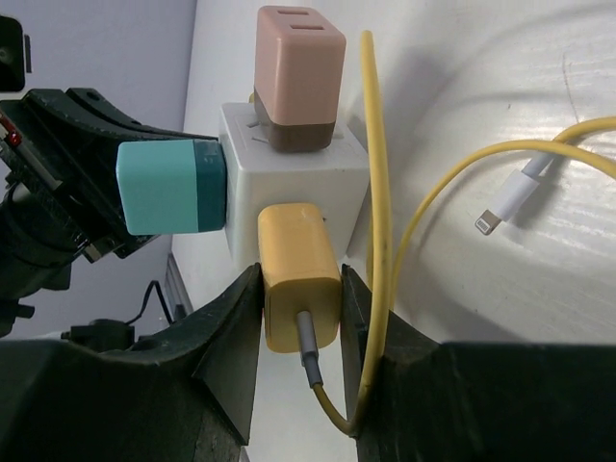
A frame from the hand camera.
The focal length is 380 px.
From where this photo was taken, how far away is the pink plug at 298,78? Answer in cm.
14.1
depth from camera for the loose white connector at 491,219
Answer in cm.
12.4
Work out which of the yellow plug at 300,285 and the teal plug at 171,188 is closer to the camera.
yellow plug
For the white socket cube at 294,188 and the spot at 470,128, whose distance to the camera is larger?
white socket cube at 294,188
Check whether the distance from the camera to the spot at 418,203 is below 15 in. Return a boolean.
true
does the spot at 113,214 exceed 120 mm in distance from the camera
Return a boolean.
true
